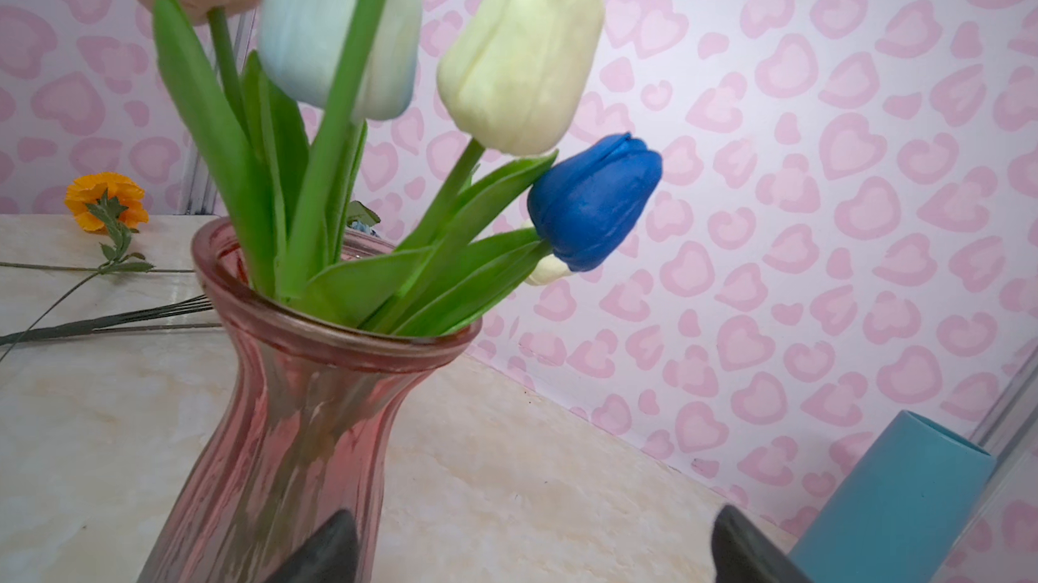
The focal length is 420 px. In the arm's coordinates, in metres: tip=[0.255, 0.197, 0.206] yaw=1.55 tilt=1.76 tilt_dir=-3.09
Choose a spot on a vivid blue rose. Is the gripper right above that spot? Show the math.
Vivid blue rose: pixel (588, 201)
Where the gripper would land: below the image
Error right in the image ≈ -0.007 m
Error up in the image ≈ 0.051 m
Image right, in the arm's axes = (cos(yaw), sin(yaw)) = (cos(1.55), sin(1.55)) = (0.021, 1.000)
Image up, in the arm's axes = (-sin(yaw), cos(yaw)) = (-1.000, 0.021)
Move = error right * image right + error up * image up = -0.007 * (0.021, 1.000) + 0.051 * (-1.000, 0.021) = (-0.051, -0.006) m
Target = tip + move = (0.255, 0.197) + (-0.051, -0.006) = (0.204, 0.191) m
Length of the move = sqrt((-0.051)^2 + (-0.006)^2) = 0.051 m
Lined up (within 0.02 m)? 0.051 >= 0.02, so no
